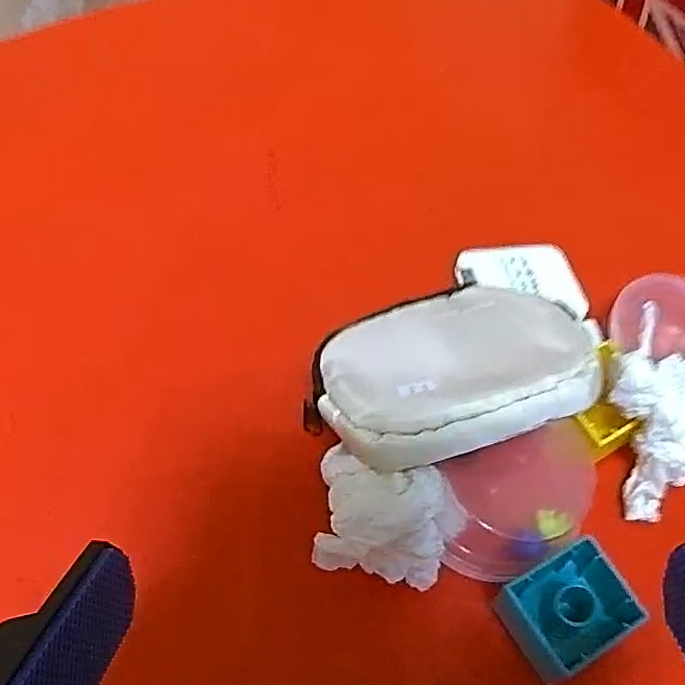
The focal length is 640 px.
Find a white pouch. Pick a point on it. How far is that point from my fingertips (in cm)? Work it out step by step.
Where the fingertips would meet: at (399, 540), depth ≈ 13.1 cm
White pouch: at (464, 369), depth ≈ 18.2 cm
Ahead = object depth - fingertip depth = 18.2 - 13.1 = 5.1 cm
Right of the fingertips ≈ 1.8 cm
Down from the fingertips ≈ -3.6 cm
Straight-line distance = √(ahead² + right² + down²) = √(5.1² + 1.8² + (-3.6)²) = 6.5 cm
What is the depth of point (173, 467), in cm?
20.2
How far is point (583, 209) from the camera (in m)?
0.292
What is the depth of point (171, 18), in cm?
37.5
